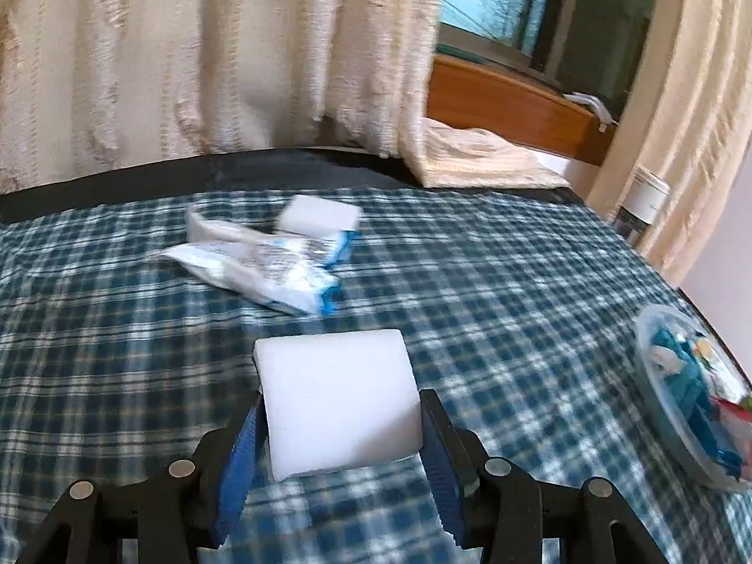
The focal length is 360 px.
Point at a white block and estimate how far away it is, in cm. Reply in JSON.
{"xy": [341, 395], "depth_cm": 10.8}
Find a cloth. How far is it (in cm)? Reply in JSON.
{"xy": [40, 356], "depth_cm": 17.3}
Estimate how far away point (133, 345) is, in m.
0.198
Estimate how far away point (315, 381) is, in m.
0.109
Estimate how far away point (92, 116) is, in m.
0.279
